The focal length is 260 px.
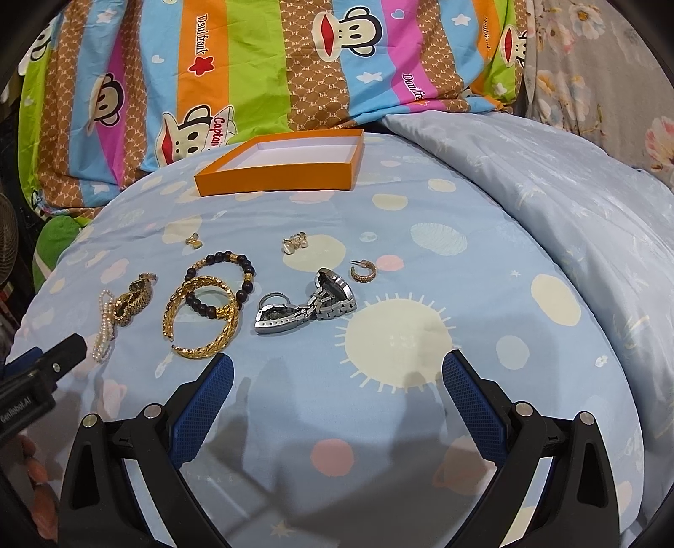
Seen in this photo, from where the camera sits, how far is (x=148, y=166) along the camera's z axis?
478 millimetres

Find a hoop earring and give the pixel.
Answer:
(363, 271)

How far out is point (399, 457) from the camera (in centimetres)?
9.8

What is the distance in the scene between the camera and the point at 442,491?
83 millimetres

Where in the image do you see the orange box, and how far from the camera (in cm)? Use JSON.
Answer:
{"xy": [282, 173], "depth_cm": 27.4}

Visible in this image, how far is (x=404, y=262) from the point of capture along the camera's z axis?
0.19 m

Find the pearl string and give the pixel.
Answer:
[103,325]

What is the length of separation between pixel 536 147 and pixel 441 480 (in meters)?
0.60

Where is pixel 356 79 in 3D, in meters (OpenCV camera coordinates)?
(0.044, -0.502, 0.498)

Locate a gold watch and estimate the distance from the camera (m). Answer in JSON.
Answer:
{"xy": [133, 297], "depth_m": 0.167}

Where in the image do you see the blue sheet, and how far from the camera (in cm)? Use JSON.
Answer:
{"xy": [421, 422], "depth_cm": 10.9}

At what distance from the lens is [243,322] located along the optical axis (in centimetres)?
15.7

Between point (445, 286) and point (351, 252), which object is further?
point (351, 252)

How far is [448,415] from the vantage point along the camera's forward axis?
110 mm

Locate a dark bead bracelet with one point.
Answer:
[223,278]

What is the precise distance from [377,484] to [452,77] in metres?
0.87

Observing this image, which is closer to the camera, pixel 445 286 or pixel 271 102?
pixel 445 286

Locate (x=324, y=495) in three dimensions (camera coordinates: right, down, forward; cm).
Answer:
(-0.6, 9.4, 8.7)

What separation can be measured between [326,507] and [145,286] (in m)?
0.21

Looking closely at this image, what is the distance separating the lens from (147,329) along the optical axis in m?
0.15

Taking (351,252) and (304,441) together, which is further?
(351,252)

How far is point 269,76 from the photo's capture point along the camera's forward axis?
465 millimetres

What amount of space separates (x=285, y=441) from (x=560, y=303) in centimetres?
21.2
